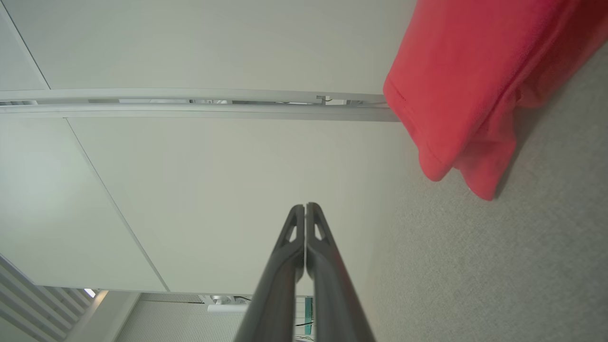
Operator: does the spot at pixel (561, 202) exceed 4 in in distance from the camera
Robot: yes
Operator: Find out if the spot at pixel (546, 223) is farther than 10 in from the camera
Robot: no
Operator: Please report the distance between the lens and the spot at pixel (460, 110).
Robot: 6.0 in
Operator: How far is the spot at pixel (460, 110) away from the spot at pixel (534, 154)?
Robot: 2.2 in
Operator: Say the depth of the spot at pixel (424, 13).
Robot: 7.9 in
Operator: I wonder if the spot at pixel (460, 190) is further away from the camera than the spot at pixel (534, 154).
Robot: yes
